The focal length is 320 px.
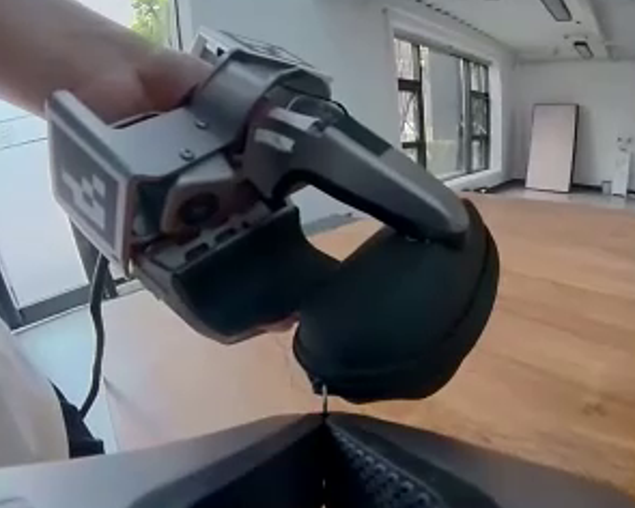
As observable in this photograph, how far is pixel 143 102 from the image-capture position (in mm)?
125

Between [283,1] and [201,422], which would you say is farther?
[283,1]

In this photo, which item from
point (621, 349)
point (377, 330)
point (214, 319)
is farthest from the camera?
point (621, 349)

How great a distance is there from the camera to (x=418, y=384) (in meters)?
0.100

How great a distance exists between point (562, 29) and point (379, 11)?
2.359 metres

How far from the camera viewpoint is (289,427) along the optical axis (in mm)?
74

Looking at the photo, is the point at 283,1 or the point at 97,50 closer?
the point at 97,50

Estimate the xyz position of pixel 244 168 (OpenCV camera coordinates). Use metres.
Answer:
(-0.028, -0.033, 0.123)

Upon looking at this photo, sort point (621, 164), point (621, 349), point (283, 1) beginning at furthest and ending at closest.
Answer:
point (621, 164) → point (283, 1) → point (621, 349)

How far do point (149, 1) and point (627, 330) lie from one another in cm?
249.8

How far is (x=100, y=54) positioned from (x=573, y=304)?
0.434 m

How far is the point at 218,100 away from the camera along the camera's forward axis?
0.118m

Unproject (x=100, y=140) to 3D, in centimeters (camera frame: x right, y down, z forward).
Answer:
(-7.0, -3.6, 9.1)

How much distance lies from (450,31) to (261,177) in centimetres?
431.3

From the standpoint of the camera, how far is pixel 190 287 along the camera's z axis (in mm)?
122

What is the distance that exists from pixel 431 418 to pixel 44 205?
2.309 m

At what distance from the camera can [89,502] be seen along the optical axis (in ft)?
0.118

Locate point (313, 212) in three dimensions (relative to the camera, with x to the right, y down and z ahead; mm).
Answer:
(-28, -275, 2116)

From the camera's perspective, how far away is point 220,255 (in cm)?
12.9

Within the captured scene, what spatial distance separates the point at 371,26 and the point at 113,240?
3036 mm

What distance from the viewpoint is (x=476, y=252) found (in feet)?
0.345

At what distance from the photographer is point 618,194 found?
3580mm

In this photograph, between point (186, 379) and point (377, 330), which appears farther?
point (186, 379)
